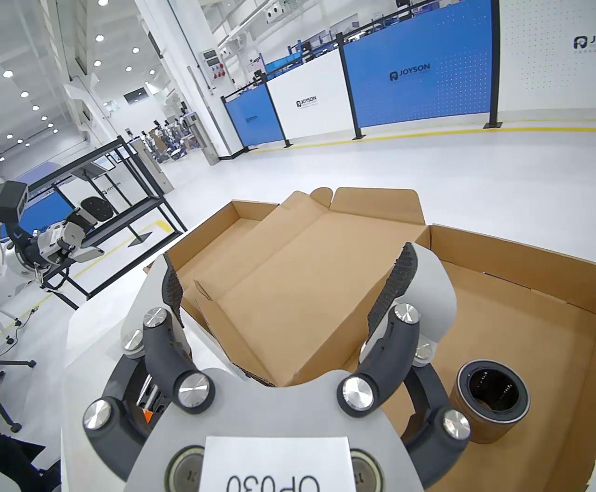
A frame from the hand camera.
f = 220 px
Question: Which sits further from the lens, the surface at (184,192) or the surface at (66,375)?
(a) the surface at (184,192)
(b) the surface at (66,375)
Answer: a

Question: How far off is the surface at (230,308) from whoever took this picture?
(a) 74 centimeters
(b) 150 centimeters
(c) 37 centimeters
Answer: c

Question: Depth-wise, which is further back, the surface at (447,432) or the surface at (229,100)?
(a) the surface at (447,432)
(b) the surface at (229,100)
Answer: b

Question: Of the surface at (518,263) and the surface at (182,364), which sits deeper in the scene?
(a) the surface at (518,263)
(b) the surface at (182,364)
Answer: a

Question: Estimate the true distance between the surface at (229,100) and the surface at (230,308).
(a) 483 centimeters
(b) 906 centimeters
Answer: a

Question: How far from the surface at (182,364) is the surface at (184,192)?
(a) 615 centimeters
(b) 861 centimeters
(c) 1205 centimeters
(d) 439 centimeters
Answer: d

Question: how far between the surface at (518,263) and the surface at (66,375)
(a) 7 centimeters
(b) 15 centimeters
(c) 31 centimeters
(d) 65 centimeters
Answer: d

